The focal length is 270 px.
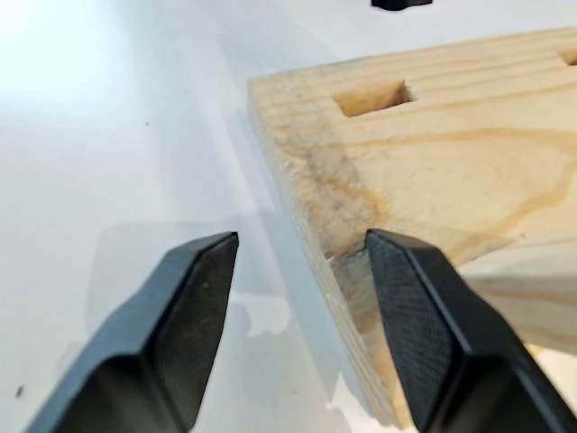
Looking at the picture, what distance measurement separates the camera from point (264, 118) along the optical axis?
12.9cm

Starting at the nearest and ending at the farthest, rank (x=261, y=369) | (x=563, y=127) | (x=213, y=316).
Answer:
(x=213, y=316), (x=261, y=369), (x=563, y=127)

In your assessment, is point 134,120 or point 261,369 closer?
point 261,369

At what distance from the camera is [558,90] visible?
0.469 ft

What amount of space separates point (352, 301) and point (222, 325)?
4.5cm

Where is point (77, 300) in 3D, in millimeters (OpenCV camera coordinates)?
(-81, 27, 104)

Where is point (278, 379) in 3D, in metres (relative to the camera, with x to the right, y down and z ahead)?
(-0.005, 0.055, 0.100)

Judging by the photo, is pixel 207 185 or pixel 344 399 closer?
pixel 344 399

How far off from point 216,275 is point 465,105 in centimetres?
14.1

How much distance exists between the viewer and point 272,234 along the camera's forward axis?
4.82 inches

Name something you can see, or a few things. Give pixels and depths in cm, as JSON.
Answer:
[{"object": "seat board", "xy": [432, 161], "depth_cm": 12.0}]

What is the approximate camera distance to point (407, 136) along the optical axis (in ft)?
0.413

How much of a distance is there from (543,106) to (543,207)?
63mm

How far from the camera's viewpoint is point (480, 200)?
11.3cm

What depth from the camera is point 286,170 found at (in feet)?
0.385

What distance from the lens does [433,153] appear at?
0.122m

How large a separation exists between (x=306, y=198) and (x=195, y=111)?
0.277ft

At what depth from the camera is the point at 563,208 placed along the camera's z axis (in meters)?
0.112
